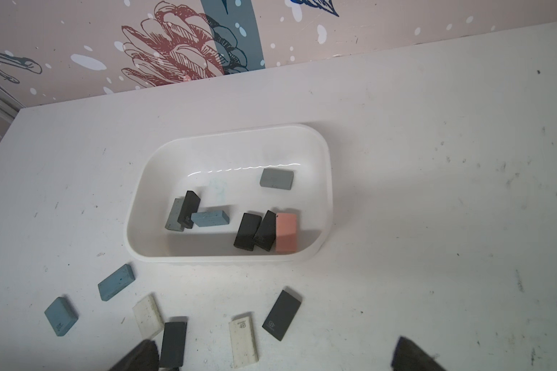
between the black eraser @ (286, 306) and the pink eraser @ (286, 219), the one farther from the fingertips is the pink eraser.
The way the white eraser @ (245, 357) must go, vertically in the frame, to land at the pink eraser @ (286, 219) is up.
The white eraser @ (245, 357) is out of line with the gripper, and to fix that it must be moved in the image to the right.
